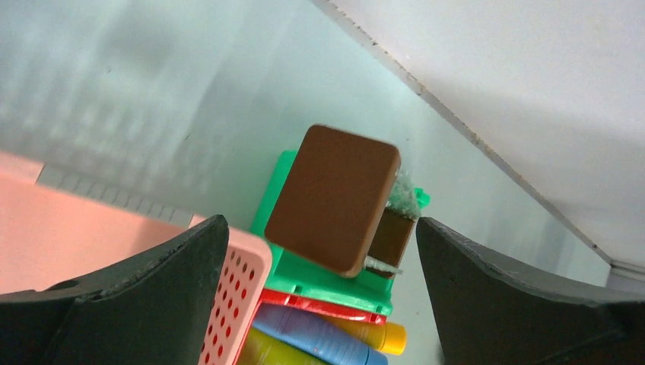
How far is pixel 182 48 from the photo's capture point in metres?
0.268

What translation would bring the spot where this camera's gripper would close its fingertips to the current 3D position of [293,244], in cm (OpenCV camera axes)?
(-1.7, 1.6, 4.0)

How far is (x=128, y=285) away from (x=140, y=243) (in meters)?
0.219

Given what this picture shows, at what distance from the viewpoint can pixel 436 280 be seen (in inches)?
4.83

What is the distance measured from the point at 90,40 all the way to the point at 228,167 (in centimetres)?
13.8

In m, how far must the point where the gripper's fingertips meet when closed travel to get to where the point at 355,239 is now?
0.037

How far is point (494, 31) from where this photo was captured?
11.14 inches

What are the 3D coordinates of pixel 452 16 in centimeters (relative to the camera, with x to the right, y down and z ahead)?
(11.3, -14.7, 28.6)

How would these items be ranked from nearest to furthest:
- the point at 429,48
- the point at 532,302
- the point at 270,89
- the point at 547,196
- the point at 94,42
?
the point at 532,302 < the point at 94,42 < the point at 270,89 < the point at 429,48 < the point at 547,196

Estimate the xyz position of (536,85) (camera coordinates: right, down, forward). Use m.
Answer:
(0.211, -0.097, 0.324)

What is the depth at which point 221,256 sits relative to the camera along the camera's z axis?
0.457 feet

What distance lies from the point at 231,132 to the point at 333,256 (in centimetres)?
17.0

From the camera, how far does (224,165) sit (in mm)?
296

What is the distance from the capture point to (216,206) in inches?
11.66

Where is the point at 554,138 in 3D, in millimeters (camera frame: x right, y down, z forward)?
(283, -55, 400)

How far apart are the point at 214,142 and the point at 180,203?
0.060m

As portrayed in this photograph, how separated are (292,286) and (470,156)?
0.333 meters

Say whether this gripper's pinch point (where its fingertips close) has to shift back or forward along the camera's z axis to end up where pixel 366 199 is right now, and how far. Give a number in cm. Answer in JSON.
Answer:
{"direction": "forward", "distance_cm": 3.6}

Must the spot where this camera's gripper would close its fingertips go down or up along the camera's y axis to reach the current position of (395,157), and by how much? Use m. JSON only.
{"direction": "up", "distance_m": 0.034}

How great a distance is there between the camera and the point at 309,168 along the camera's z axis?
0.664ft

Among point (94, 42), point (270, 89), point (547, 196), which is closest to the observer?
point (94, 42)

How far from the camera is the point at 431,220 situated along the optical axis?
5.21 inches

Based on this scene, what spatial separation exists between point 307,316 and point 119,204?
18.8 centimetres

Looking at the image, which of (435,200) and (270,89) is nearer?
(270,89)

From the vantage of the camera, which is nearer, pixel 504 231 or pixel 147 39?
pixel 147 39

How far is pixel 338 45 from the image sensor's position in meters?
0.342

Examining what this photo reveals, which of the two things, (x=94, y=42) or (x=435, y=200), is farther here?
(x=435, y=200)
